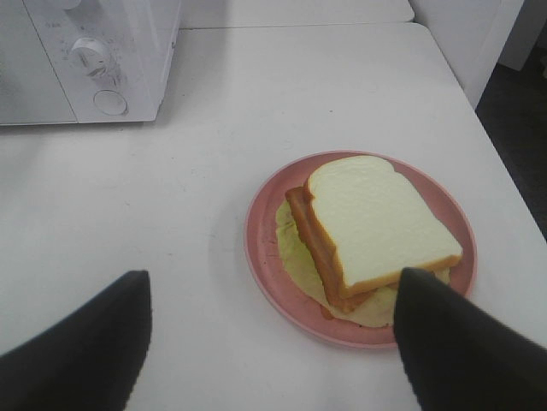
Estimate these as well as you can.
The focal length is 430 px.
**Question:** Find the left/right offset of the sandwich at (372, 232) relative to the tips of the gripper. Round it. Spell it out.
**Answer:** right nine centimetres

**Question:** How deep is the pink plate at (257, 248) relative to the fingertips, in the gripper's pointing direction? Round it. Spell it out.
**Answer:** twenty-five centimetres

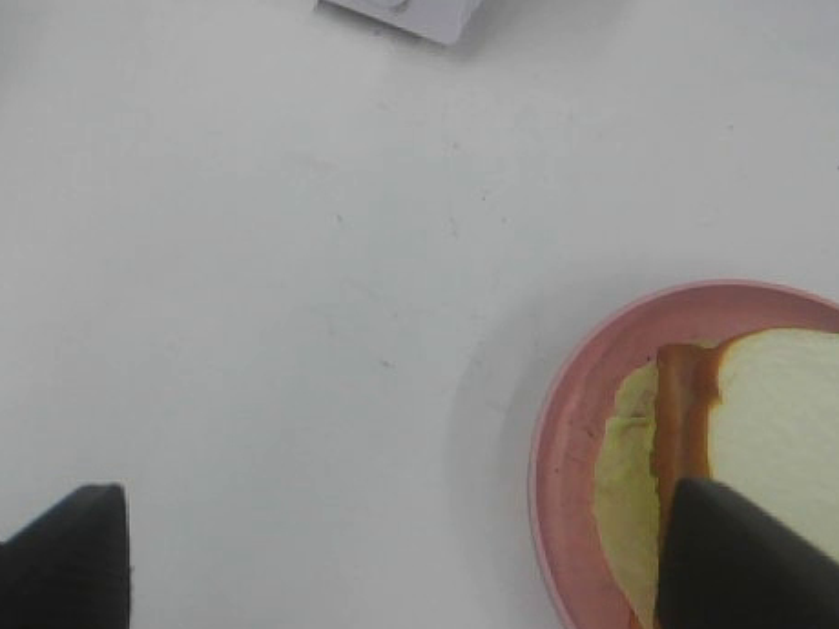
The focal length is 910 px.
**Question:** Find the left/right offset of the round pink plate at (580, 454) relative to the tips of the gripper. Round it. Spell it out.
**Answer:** right nine centimetres

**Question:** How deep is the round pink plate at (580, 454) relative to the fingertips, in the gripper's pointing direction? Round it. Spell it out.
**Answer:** twenty-five centimetres

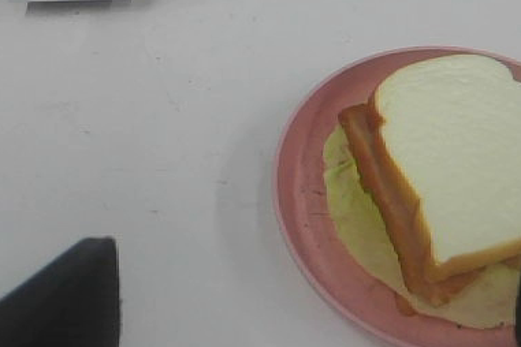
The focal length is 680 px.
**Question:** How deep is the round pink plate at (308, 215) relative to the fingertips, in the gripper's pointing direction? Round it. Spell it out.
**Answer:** twenty-five centimetres

